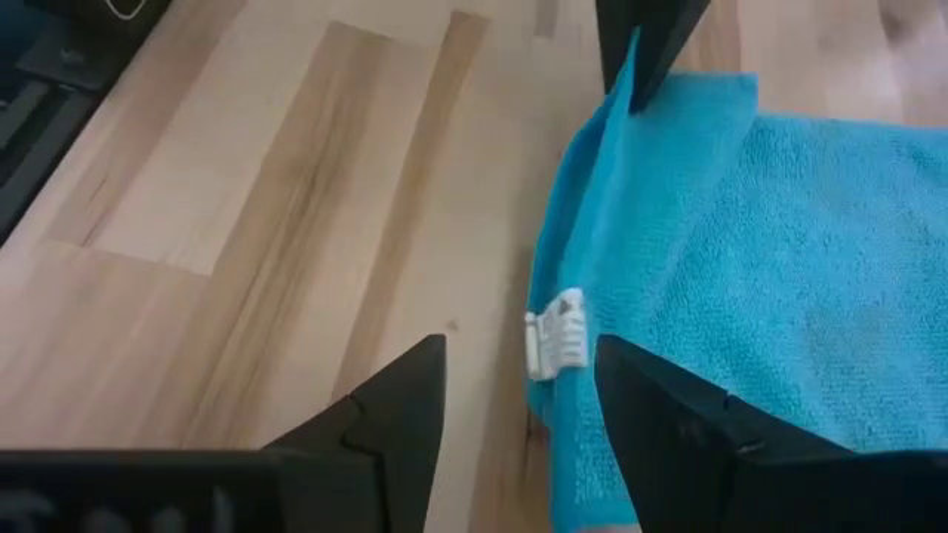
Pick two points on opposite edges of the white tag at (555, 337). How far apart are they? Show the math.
Physical size ≈ 2.0 cm
Edge pixels: (553, 300), (558, 371)
Size in pixels = √((558 − 553)² + (371 − 300)²) = 71 px
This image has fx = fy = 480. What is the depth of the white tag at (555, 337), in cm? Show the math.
Distance = focal length × physical size / size in pixels = 480 × 2.0 / 71 = 13.5 cm
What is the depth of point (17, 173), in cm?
13.6
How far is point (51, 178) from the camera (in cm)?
13.8
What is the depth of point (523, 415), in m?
0.14
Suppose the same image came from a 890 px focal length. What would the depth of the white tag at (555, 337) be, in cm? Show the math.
Distance = focal length × physical size / size in pixels = 890 × 2.0 / 71 = 25.1 cm
